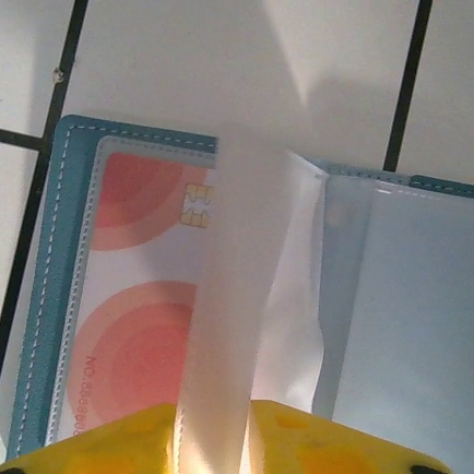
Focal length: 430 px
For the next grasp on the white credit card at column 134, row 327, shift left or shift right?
Left
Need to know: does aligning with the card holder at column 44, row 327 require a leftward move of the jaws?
Yes
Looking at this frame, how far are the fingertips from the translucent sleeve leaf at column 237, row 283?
Around 3.8 cm
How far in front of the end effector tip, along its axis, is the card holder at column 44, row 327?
Around 3.1 cm
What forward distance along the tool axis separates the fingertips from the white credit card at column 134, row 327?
Around 3.0 cm
